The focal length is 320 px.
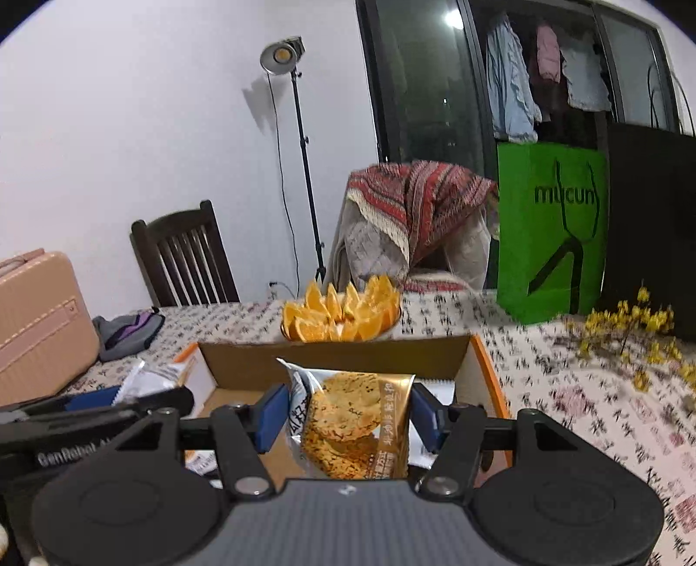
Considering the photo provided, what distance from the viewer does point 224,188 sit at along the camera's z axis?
4.143 ft

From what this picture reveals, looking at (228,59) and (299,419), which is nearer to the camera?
(299,419)

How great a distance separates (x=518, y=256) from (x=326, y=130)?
1493mm

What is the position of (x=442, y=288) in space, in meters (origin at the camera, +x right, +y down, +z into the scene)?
(0.309, -0.087, 1.036)

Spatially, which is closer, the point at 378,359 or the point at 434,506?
the point at 434,506

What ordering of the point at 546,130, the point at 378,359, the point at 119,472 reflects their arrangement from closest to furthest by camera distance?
the point at 119,472 → the point at 378,359 → the point at 546,130

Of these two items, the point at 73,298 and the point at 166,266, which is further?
the point at 166,266

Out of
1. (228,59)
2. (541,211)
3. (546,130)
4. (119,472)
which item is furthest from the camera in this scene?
(546,130)

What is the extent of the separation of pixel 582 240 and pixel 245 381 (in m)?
0.526

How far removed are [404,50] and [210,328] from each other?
6.331 ft

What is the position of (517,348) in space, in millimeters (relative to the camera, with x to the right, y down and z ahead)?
(232, 46, 402)

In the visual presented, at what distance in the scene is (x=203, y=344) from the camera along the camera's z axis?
1.228ft

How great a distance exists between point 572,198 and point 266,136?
1.718m

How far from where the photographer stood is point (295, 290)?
1921 millimetres

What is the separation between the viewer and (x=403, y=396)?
12.6cm

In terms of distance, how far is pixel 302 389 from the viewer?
0.141 metres

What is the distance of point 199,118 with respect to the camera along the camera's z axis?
102.6cm

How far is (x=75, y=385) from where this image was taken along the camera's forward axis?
1.409 ft

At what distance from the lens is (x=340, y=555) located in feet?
0.130

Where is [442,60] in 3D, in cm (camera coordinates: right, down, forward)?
(56.3, -152.2, 143.9)

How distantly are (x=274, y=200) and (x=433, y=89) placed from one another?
1.177 m

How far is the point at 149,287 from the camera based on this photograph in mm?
848

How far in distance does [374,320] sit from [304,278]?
5.000 feet
